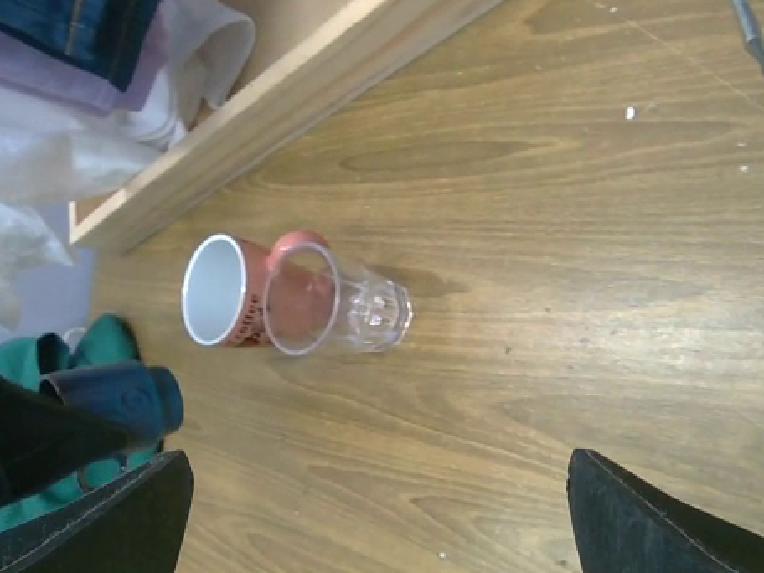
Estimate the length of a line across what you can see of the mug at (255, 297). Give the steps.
Actual span ≈ 5.9 cm
Opposite edges: (252, 243), (258, 341)
Span in the image = √((258 - 252)² + (341 - 243)²) = 98 px
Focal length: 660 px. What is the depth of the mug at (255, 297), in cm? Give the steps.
Distance from the camera = focal length × actual span / span in the image = 660 × 5.9 / 98 = 39.7 cm
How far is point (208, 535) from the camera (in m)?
0.548
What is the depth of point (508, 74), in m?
0.370
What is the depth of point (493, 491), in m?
0.360
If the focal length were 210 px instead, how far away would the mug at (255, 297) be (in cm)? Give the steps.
Distance from the camera = focal length × actual span / span in the image = 210 × 5.9 / 98 = 12.6 cm
